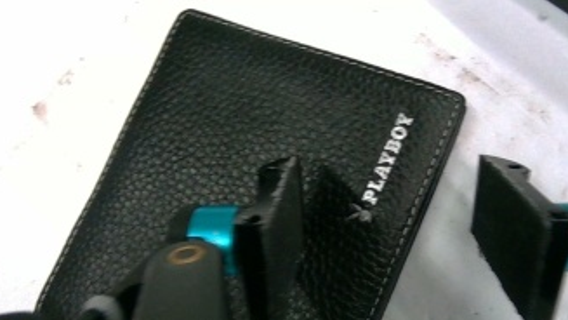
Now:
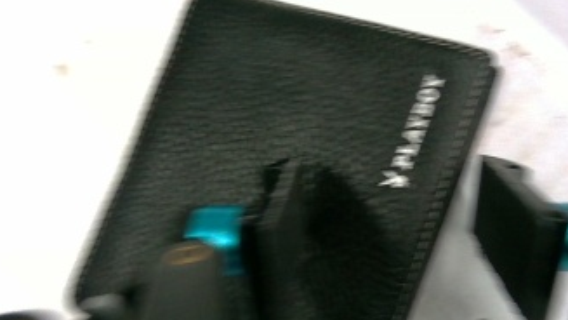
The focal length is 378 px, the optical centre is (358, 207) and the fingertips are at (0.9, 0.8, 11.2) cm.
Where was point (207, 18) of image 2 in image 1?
[189, 44]
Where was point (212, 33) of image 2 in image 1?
[193, 59]
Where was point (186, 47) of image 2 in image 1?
[165, 70]
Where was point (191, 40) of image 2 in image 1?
[171, 64]
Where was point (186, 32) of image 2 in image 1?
[166, 55]
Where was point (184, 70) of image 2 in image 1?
[162, 93]
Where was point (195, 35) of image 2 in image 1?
[175, 59]
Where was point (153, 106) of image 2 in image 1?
[129, 127]
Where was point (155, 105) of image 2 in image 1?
[130, 125]
